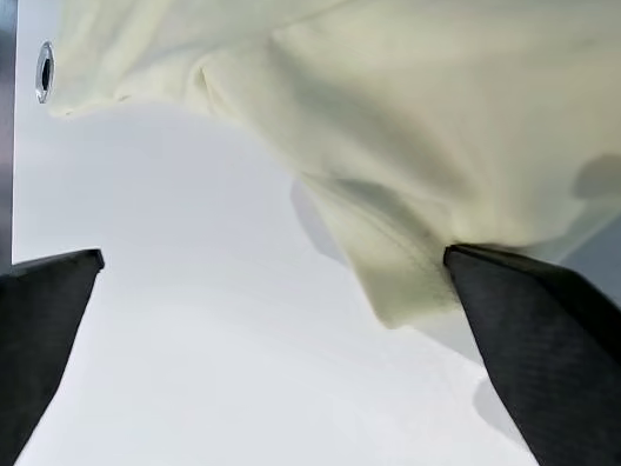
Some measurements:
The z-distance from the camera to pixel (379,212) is 0.101 metres.
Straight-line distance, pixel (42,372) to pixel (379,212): 0.089 metres.
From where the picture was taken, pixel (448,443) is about 0.101 metres away.
